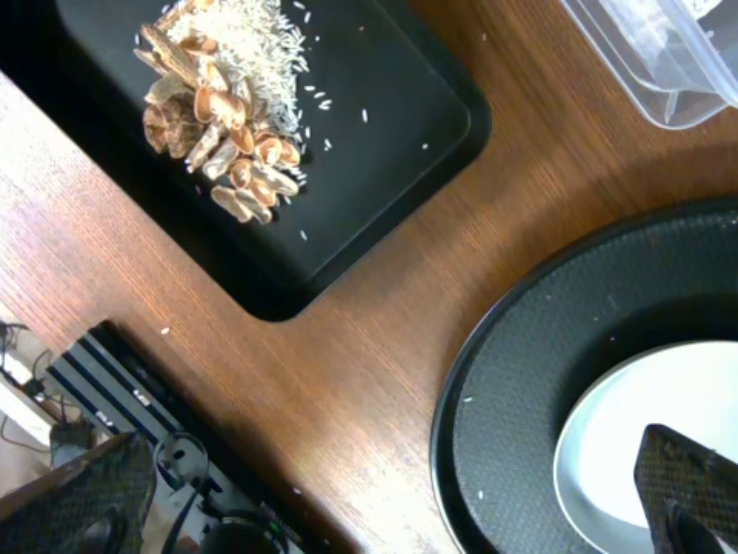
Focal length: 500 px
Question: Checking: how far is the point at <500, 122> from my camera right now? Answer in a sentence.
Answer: The depth is 11.4in.

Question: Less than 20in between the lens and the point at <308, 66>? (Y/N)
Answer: Y

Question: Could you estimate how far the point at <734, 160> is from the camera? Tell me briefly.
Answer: 10.8in.

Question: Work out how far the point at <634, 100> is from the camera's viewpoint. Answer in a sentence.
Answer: It's roughly 10.7in from the lens.

